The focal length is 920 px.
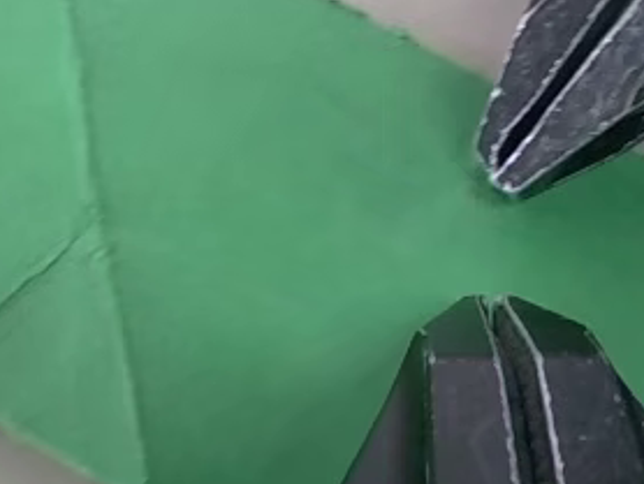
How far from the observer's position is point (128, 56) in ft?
0.384

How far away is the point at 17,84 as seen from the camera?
11.3cm

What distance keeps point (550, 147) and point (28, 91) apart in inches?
2.42

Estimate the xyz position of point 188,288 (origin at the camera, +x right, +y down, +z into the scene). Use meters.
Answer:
(-0.014, 0.005, 0.100)

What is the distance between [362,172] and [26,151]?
0.126ft

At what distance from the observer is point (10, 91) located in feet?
0.369

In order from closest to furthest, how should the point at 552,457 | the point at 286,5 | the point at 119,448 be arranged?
the point at 552,457, the point at 119,448, the point at 286,5

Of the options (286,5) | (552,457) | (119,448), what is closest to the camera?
(552,457)

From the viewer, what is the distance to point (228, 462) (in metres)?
0.090

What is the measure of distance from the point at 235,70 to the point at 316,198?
2.1 cm

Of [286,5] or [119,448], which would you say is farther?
[286,5]

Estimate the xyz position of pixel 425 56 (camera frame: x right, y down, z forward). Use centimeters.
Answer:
(1.4, -2.4, 12.1)

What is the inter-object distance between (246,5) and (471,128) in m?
0.034

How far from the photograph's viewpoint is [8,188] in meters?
0.105

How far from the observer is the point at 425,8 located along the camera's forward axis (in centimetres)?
12.5

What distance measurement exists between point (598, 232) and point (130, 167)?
0.057 meters

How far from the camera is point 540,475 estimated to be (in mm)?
62

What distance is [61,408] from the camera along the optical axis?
92 millimetres

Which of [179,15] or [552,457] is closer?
[552,457]

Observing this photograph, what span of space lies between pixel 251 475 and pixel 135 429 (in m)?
0.012

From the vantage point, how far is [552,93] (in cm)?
10.0

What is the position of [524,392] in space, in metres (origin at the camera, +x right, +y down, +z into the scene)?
(0.015, 0.011, 0.068)
